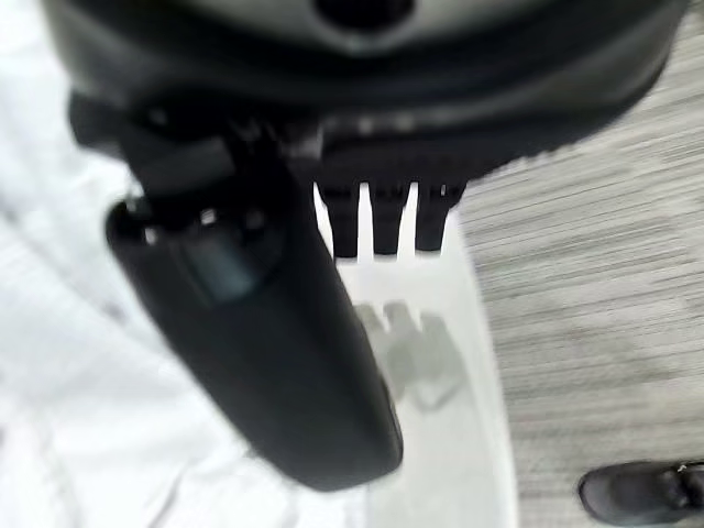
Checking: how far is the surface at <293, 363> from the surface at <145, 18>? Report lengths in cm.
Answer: It comes to 6.0 cm.
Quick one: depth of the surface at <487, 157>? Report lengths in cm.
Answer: The surface at <487, 157> sits about 7.0 cm away.
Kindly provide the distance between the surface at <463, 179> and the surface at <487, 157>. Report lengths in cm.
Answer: ~1.6 cm
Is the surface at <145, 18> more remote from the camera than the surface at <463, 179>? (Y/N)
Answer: N
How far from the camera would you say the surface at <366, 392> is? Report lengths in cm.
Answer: Roughly 8.0 cm from the viewpoint.
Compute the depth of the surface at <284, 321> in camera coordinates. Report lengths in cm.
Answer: The depth is 6.2 cm.
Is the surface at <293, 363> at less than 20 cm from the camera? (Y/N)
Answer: Y
